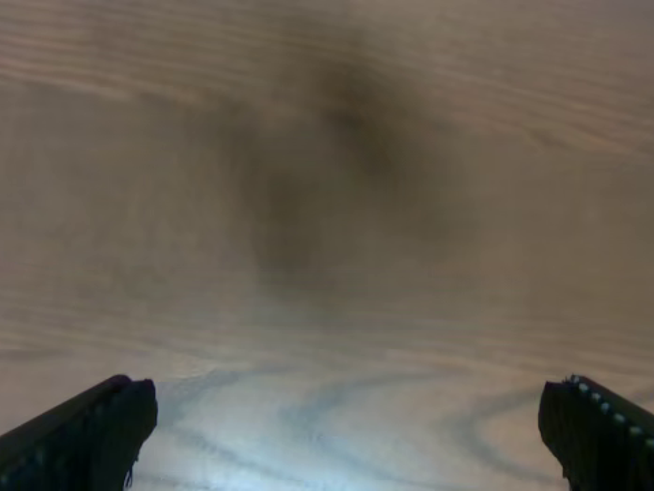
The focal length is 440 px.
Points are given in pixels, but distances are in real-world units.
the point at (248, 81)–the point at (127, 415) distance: 29 cm
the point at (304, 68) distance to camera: 34 cm
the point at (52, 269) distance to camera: 31 cm
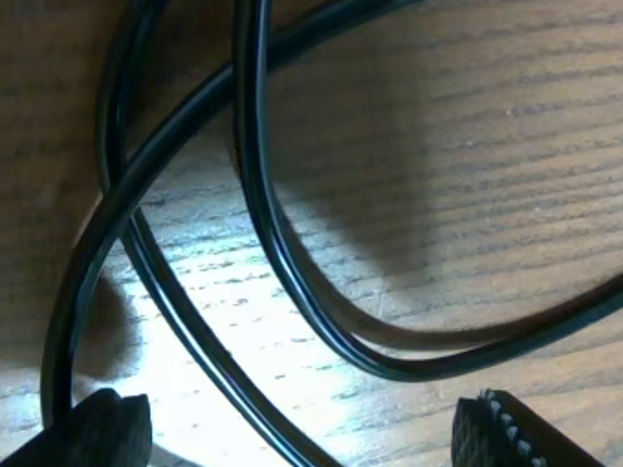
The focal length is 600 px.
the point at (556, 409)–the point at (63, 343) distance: 11 cm
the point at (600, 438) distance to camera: 15 cm
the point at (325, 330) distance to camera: 11 cm
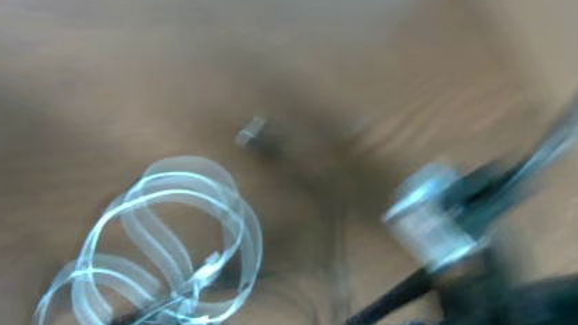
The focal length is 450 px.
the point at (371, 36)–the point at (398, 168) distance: 20 cm
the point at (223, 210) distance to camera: 40 cm
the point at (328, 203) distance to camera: 46 cm
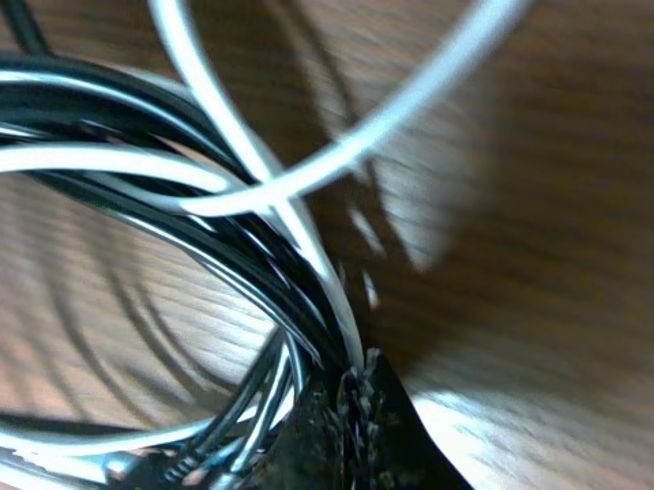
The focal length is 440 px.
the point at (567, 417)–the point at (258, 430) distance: 7 cm
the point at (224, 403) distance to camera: 12 cm
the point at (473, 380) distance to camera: 9 cm
